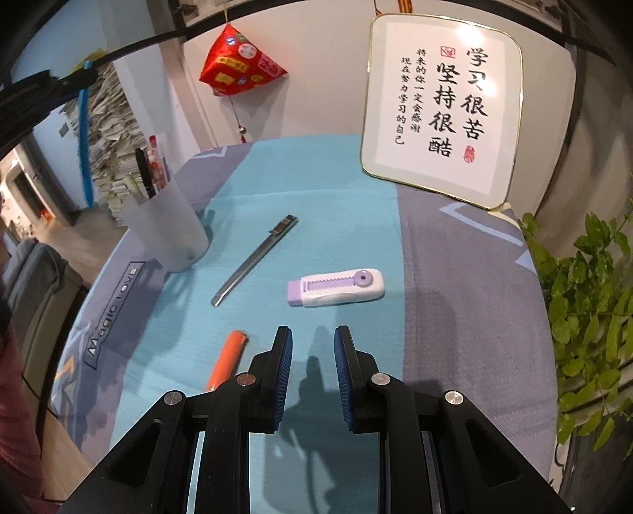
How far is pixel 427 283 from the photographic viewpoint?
0.195 meters

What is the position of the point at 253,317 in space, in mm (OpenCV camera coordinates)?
(-52, 40, 202)

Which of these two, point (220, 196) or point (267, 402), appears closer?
point (267, 402)

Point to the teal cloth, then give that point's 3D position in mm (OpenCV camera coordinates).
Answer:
(317, 206), at (3, -74, 275)

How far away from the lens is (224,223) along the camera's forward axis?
0.285m

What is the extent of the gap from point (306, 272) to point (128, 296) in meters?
0.230

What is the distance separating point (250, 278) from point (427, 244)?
175 millimetres

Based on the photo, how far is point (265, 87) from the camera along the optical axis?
0.494m

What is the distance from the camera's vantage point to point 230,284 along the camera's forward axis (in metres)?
0.226

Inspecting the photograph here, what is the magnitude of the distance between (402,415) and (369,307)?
132mm

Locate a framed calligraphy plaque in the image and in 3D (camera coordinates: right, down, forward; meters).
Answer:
[441,107], at (0.146, -0.187, 0.205)

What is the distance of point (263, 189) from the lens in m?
0.314

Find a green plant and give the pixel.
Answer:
[586,301]

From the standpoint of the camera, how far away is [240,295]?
0.714ft

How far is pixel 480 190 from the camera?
0.739 ft

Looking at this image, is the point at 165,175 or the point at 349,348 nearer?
the point at 349,348

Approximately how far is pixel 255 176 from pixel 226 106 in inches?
16.84

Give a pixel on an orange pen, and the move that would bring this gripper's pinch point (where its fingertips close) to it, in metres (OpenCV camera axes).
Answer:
[228, 362], offset (-0.067, 0.034, 0.039)

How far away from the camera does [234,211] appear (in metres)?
0.297

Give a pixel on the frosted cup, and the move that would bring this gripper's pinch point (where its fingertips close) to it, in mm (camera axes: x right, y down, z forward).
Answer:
(166, 225), offset (-147, -80, 78)

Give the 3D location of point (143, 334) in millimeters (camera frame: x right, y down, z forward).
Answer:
(-181, 68, 206)

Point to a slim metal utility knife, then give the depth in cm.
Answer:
(255, 259), 23.8 cm

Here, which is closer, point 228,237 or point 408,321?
point 408,321
